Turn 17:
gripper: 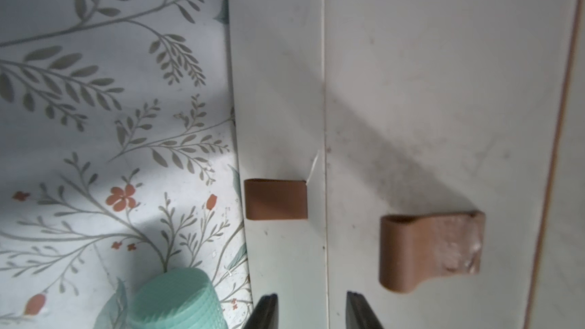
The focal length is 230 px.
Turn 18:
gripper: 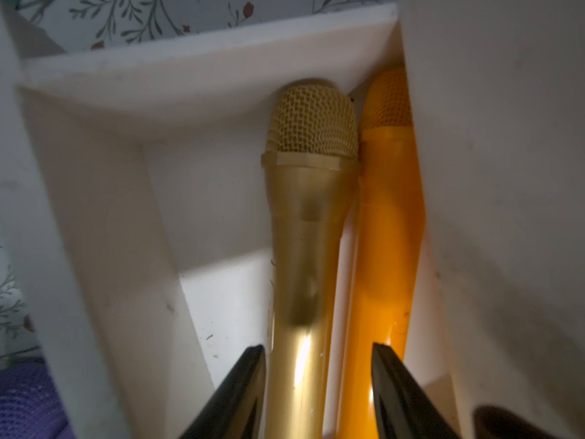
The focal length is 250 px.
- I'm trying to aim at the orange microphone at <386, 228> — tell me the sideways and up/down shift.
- Right 4 cm / up 3 cm.
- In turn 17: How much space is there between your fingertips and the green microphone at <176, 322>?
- About 6 cm.
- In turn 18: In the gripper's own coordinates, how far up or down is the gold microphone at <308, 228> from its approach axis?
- Up 3 cm.
